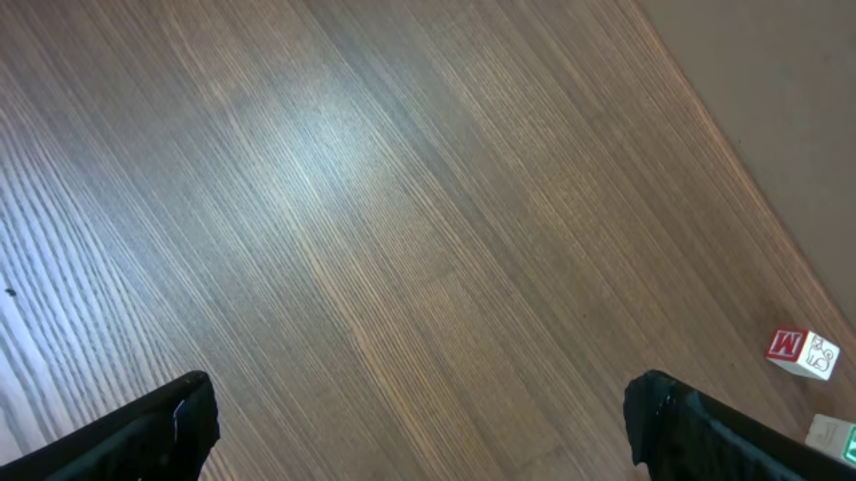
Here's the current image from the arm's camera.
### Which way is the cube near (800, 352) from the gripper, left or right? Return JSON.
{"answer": "right"}

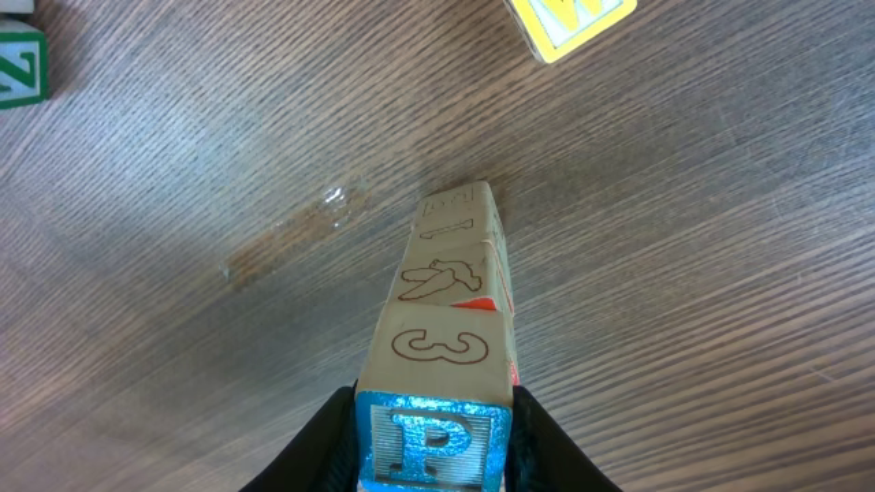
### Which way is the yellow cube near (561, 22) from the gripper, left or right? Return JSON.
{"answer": "right"}

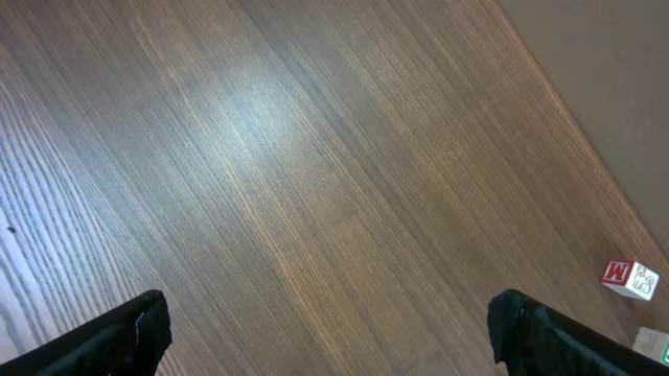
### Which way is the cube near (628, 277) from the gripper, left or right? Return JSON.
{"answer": "right"}

